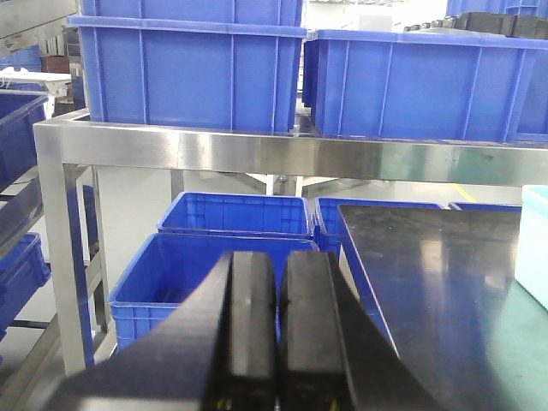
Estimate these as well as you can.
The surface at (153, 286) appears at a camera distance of 987mm.
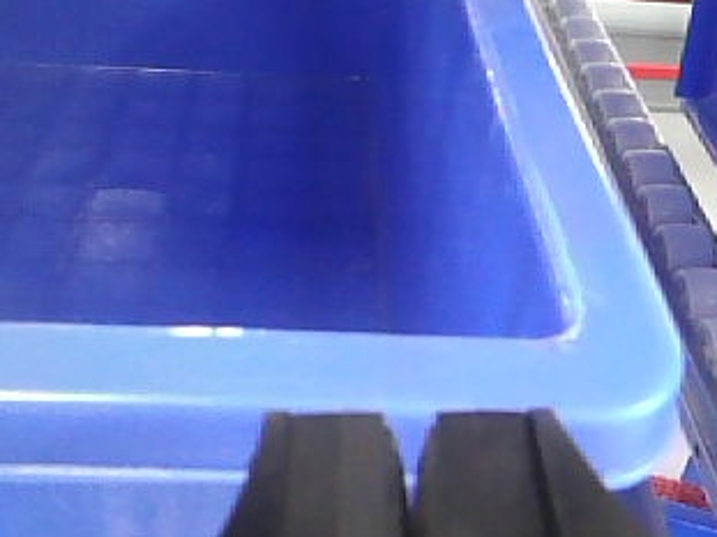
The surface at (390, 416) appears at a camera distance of 164mm.
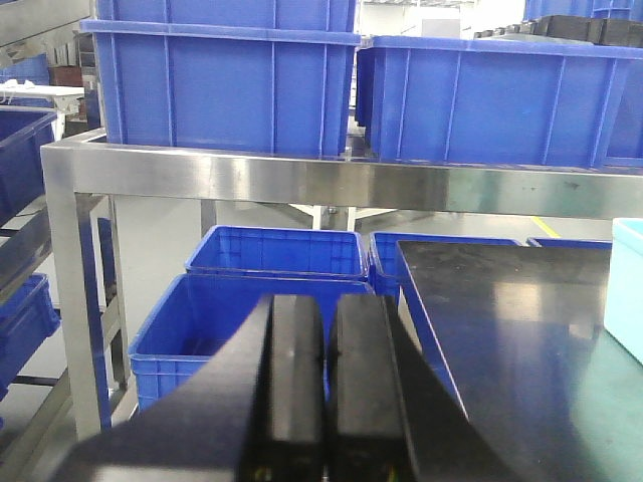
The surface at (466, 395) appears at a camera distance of 360mm.
